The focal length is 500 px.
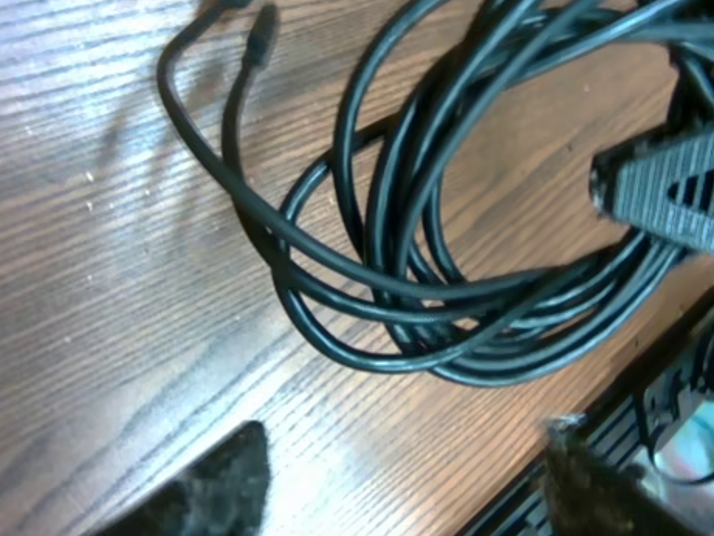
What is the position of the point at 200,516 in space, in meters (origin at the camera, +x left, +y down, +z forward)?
(0.020, 0.032, 0.067)

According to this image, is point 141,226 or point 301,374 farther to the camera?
point 301,374

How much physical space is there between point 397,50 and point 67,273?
0.568ft

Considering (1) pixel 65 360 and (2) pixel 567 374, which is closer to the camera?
(1) pixel 65 360

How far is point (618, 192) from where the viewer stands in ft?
0.43

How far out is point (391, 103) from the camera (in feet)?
0.81

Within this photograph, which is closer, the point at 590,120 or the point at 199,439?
the point at 199,439

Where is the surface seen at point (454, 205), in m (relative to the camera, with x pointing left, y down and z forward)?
(-0.055, -0.035, 0.277)

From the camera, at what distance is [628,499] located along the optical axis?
2.44 inches

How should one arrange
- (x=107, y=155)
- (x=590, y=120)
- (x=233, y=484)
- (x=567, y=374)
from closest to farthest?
(x=233, y=484) < (x=107, y=155) < (x=590, y=120) < (x=567, y=374)

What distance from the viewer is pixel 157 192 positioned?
0.21 m

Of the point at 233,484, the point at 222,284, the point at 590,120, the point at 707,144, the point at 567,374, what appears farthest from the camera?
the point at 567,374

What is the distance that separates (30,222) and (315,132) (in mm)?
115

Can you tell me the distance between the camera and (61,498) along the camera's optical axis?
210 millimetres

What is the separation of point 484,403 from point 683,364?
19.3 centimetres

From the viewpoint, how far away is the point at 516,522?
323 millimetres

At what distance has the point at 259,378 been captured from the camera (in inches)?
9.49

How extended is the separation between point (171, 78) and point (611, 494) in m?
0.20

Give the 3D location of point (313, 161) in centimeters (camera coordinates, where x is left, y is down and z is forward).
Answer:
(1.9, -4.8, 23.2)

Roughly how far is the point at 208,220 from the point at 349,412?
4.83 inches

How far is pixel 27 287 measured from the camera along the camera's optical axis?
19.3 cm

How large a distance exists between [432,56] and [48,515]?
26.3 centimetres

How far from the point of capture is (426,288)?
13.2 centimetres
